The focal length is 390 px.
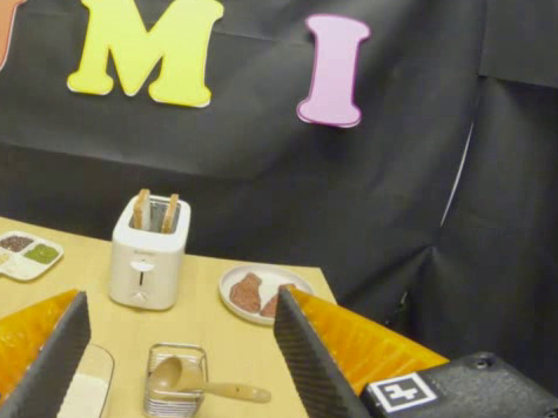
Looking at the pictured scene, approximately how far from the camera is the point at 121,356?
505 millimetres

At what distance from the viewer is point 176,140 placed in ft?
2.854

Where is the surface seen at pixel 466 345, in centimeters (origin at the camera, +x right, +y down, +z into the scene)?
(53.8, 43.6, 87.7)

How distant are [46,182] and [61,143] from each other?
125mm

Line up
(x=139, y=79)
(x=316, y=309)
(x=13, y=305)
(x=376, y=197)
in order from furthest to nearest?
(x=376, y=197) > (x=139, y=79) > (x=13, y=305) > (x=316, y=309)

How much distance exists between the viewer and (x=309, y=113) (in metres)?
0.902

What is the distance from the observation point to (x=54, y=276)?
0.630 meters

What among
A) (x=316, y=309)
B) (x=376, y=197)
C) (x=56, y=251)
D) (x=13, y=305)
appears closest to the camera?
(x=316, y=309)

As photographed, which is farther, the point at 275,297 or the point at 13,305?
the point at 275,297

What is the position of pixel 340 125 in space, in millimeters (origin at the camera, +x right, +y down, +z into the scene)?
(159, -230, 924)

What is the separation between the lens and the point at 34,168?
805 millimetres

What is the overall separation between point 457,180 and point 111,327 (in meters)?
0.998

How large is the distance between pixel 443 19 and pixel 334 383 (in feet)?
3.627

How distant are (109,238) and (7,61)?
0.591 metres

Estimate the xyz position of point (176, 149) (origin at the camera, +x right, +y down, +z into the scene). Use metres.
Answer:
(-0.243, -0.160, 0.877)

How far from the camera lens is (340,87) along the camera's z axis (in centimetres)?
89.2

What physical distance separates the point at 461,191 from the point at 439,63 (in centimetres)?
40.5

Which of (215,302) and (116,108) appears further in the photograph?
(116,108)

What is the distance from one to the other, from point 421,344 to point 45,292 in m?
1.018

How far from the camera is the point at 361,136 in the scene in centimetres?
94.4

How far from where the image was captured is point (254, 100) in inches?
34.27

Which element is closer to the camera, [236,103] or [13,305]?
[13,305]

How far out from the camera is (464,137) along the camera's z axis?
0.996 metres
